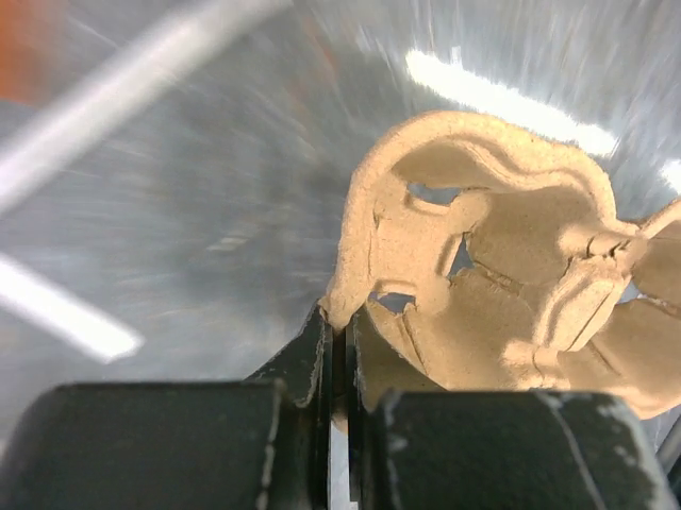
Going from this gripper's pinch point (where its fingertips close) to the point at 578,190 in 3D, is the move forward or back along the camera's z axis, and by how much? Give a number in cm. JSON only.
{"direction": "back", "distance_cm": 1.9}

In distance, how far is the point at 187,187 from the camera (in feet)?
0.790

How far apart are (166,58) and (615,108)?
0.832ft

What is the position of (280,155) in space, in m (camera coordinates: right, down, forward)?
(-0.038, -0.058, 0.238)

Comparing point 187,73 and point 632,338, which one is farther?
point 187,73

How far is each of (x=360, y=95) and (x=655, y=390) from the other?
196 mm

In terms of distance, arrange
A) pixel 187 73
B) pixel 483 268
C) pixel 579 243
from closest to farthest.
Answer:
pixel 579 243 < pixel 483 268 < pixel 187 73

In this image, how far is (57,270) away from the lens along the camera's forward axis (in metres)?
0.250

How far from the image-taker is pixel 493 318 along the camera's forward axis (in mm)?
161

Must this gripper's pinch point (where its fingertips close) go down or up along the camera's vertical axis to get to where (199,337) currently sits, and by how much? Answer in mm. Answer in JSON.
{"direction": "down", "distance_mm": 32}

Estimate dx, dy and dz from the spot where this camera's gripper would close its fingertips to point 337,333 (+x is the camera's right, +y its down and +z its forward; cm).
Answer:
(-0.1, 0.2, -3.6)

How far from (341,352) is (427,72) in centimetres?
18.9

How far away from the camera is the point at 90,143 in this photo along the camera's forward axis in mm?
233

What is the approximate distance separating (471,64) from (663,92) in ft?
0.368

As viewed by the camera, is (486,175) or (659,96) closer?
(486,175)

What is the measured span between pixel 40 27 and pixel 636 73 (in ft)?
1.071

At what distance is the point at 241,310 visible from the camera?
10.18 inches

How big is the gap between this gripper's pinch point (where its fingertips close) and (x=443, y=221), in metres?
0.052

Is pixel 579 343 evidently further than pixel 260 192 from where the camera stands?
No

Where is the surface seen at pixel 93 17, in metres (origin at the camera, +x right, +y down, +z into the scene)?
(-0.135, -0.128, 0.220)

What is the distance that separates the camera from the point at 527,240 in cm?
15.2

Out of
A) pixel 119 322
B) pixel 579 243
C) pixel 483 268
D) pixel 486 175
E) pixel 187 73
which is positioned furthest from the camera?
pixel 119 322

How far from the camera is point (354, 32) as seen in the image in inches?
8.84

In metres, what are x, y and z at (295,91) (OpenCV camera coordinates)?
(-0.029, -0.092, 0.231)

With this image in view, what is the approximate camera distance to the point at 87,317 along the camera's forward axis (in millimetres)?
257

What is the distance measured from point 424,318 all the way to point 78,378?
0.232 meters

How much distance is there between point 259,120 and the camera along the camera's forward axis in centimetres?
23.4
